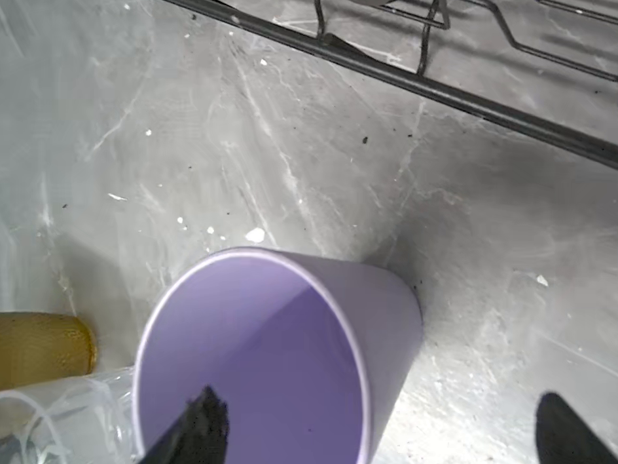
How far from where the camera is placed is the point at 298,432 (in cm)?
20.0

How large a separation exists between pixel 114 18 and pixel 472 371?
1.188ft

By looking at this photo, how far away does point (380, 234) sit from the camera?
26.1 centimetres

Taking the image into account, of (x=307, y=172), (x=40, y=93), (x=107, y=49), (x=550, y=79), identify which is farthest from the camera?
(x=40, y=93)

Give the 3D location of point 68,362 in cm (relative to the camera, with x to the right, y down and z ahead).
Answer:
(-15.6, 7.7, 33.8)

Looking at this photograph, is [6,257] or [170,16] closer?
[170,16]

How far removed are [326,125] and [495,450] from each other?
0.19 meters

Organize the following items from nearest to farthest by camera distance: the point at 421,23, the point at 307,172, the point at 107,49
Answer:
the point at 421,23 < the point at 307,172 < the point at 107,49

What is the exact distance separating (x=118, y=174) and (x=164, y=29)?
110 millimetres

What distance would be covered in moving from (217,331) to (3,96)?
0.36 meters

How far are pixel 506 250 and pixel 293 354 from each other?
122mm

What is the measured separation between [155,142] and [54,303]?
144 mm

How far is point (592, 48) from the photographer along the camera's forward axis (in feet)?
0.67

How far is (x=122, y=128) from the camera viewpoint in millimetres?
357

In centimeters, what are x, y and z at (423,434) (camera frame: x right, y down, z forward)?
(6.5, 10.1, 25.1)

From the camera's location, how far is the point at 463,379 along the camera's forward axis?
24.0 cm

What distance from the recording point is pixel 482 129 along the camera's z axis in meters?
0.23

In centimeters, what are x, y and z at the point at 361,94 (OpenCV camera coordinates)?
(3.5, -8.2, 26.6)

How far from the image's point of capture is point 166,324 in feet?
0.57

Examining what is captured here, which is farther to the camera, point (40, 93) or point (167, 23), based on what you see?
point (40, 93)

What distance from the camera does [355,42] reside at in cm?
26.8

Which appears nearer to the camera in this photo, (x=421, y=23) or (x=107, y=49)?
(x=421, y=23)

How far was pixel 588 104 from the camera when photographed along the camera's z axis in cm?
20.7
